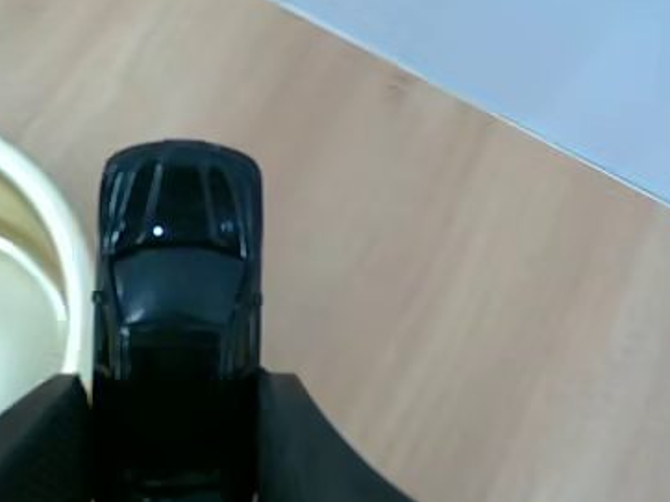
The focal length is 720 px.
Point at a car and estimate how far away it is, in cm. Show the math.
Position in the image: (178, 299)
Edges: (95, 350), (260, 353)
Span in the image = √((260 - 95)² + (353 - 350)²) = 165 px
True span ≈ 2.6 cm
Depth = focal length × true span / span in the image = 720 × 2.6 / 165 = 11.3 cm
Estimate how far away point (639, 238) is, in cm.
31.9
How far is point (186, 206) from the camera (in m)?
0.114
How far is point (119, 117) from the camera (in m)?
0.335
